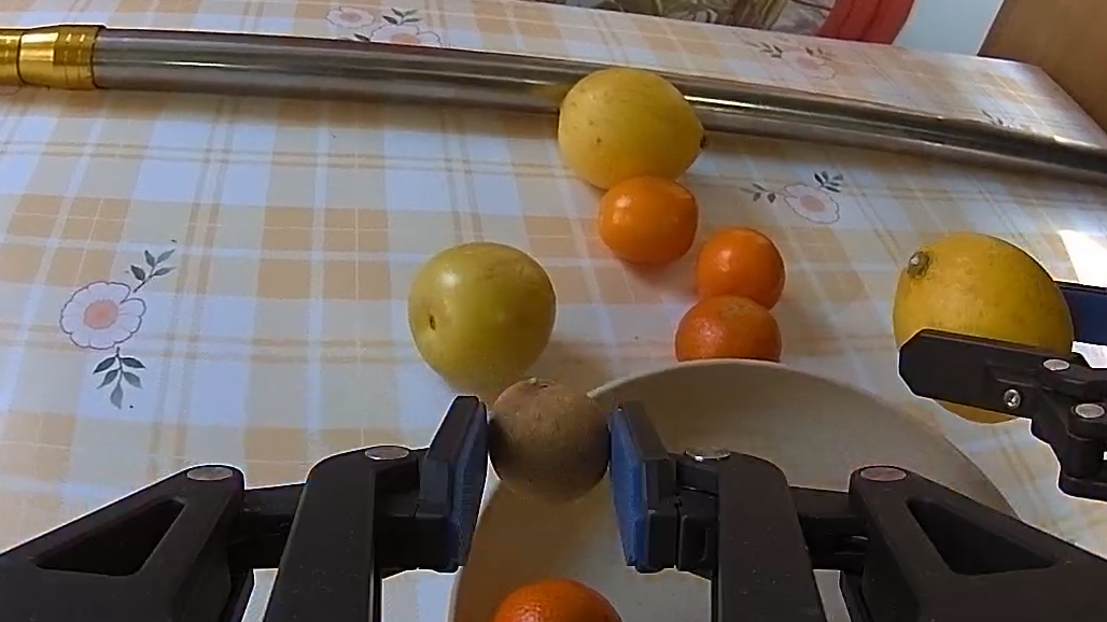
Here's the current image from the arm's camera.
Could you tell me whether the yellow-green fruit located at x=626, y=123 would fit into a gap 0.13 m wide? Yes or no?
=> yes
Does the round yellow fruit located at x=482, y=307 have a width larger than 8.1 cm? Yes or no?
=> no
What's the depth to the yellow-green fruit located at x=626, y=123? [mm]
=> About 326 mm from the camera.
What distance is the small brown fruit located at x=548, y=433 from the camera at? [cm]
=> Roughly 13 cm from the viewpoint.
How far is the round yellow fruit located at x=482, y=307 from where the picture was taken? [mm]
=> 238 mm, roughly.
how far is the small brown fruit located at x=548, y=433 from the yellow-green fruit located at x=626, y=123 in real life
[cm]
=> About 21 cm apart.
